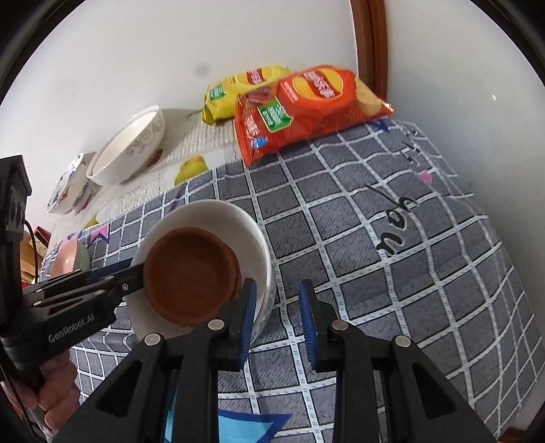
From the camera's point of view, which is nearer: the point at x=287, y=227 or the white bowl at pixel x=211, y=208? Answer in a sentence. Looking at the point at x=287, y=227 and the white bowl at pixel x=211, y=208, what sits nearer the lens is the white bowl at pixel x=211, y=208.
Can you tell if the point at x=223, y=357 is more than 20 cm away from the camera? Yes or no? no
